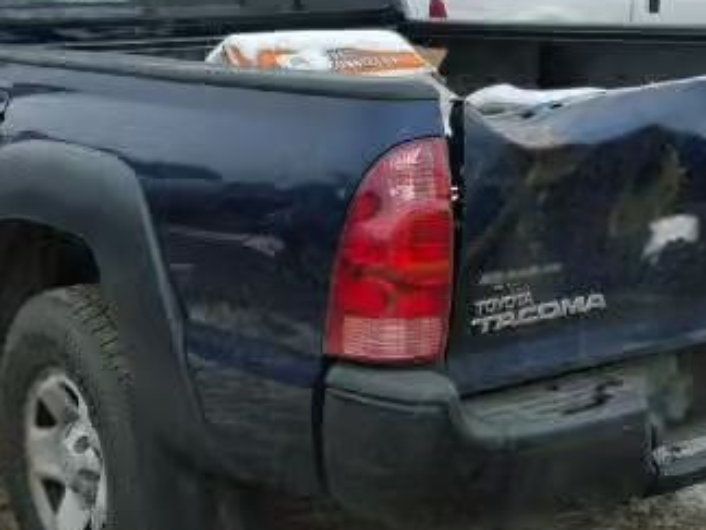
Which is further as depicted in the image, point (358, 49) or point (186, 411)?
point (358, 49)

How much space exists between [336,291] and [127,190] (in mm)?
631

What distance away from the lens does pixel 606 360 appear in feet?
8.90

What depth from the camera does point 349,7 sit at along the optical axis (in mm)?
4860

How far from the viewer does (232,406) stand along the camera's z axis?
269 cm

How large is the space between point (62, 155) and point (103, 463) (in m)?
0.73

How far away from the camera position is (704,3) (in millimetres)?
13375

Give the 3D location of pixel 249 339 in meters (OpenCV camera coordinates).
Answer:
(-0.21, 0.15, 2.64)

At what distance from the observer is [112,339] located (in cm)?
308

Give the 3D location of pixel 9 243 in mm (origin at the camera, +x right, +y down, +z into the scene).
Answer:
(-928, -59, 3544)

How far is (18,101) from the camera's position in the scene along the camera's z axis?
3306 millimetres

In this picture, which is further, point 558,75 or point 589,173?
point 558,75

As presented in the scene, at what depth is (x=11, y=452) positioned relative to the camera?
3536mm

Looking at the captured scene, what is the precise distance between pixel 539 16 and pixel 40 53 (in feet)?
34.1

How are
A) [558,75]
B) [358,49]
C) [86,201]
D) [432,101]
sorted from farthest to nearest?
[558,75] > [358,49] > [86,201] > [432,101]

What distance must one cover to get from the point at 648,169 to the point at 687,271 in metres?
0.26

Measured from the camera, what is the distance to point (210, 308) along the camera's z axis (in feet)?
8.91

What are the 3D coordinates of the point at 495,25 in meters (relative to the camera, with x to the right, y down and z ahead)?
(0.53, -0.89, 4.84)

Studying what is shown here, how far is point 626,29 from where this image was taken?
4.50 m

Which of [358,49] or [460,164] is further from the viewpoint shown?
[358,49]

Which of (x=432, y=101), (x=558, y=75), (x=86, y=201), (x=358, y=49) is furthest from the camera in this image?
(x=558, y=75)

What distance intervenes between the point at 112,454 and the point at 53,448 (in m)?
0.44

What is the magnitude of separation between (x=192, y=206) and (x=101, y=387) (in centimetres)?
57
